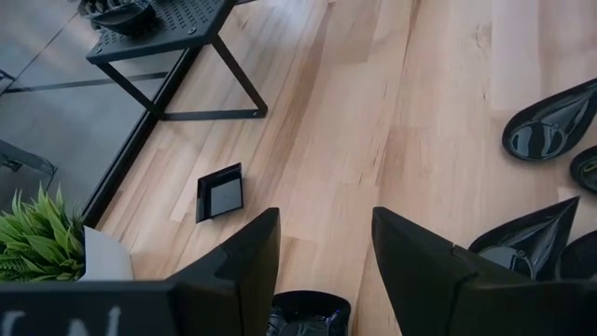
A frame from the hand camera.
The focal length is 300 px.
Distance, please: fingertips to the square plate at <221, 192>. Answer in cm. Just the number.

27.7

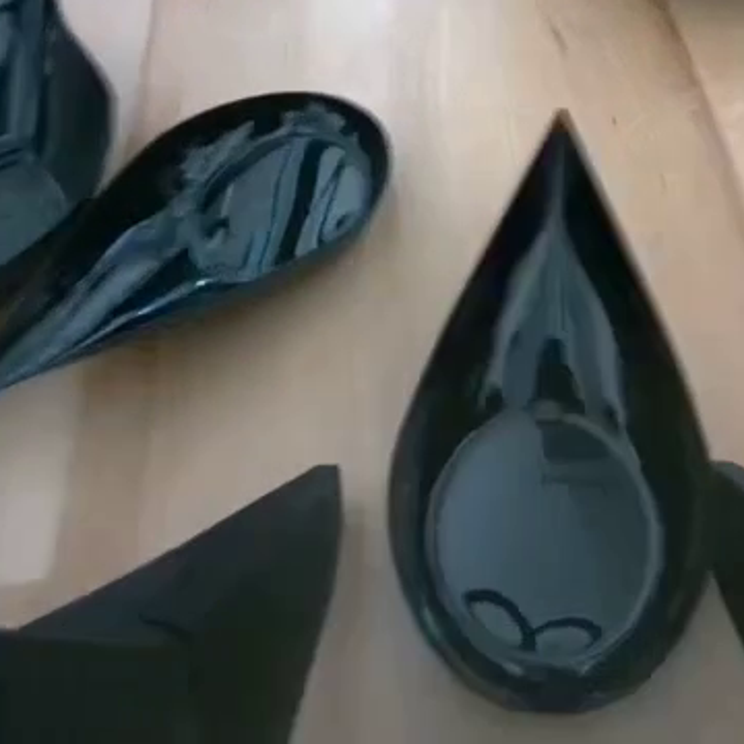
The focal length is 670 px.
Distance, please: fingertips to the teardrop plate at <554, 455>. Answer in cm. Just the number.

1.1

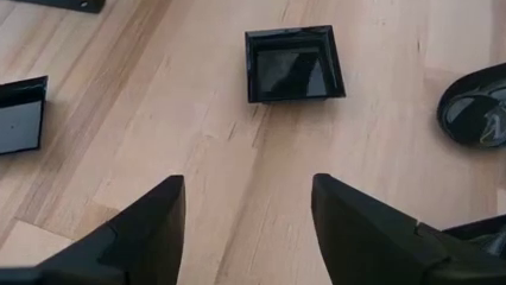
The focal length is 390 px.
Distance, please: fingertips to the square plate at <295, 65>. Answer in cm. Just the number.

18.1

